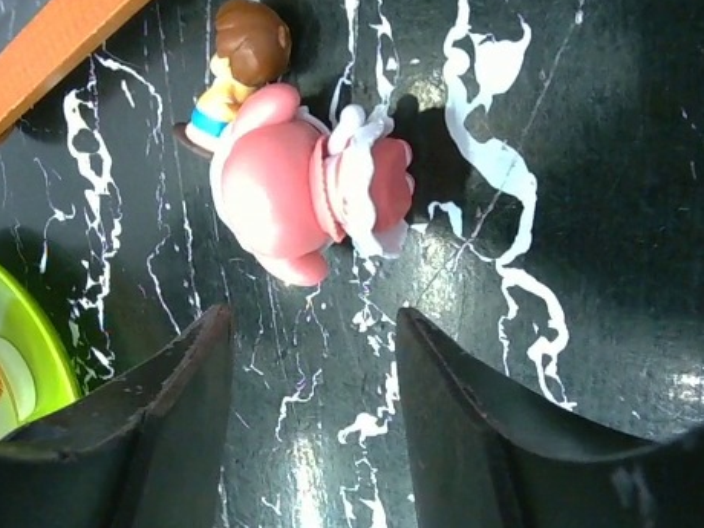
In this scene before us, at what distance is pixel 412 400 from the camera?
0.411ft

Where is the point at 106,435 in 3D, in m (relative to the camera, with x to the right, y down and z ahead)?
(-0.030, 0.021, 0.073)

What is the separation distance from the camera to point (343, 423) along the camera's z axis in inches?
8.73

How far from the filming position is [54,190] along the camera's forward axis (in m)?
0.26

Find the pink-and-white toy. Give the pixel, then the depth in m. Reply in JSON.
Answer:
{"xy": [293, 199], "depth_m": 0.163}

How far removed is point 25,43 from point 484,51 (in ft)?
0.54

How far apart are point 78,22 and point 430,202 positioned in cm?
13.1

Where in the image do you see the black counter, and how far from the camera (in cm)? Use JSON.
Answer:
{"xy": [591, 100], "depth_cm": 15.0}

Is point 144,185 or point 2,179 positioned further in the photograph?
point 2,179

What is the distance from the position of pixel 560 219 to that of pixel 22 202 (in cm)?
24.5

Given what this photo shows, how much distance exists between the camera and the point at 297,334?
0.22 metres

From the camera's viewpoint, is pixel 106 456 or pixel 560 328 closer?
pixel 106 456

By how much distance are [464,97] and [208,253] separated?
0.12 metres

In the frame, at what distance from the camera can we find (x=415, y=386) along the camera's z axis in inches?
4.74

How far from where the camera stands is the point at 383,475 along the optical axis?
220 millimetres

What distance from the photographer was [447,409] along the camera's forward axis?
9.1cm

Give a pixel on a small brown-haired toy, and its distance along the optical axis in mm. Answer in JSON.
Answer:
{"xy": [242, 51], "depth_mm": 170}

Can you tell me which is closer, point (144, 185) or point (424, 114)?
point (424, 114)

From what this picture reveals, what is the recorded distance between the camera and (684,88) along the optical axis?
5.51 inches

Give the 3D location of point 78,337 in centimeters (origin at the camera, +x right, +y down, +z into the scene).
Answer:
(-13.4, 3.6, 28.8)
